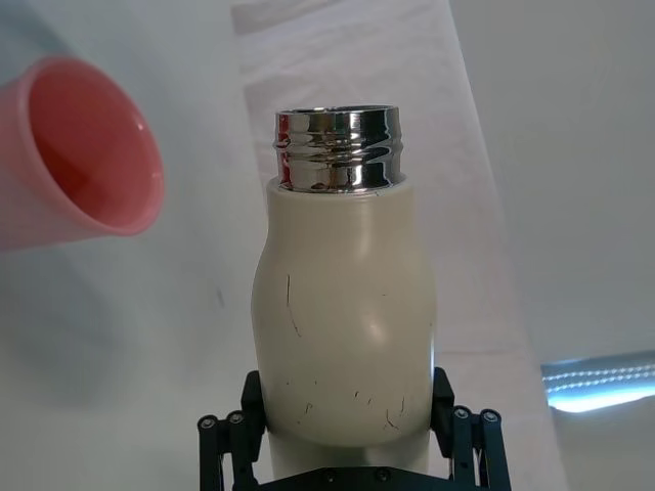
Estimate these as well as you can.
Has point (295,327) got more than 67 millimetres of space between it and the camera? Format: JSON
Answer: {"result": true}
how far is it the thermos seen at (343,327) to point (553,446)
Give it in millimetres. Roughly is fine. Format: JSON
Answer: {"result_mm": 545}
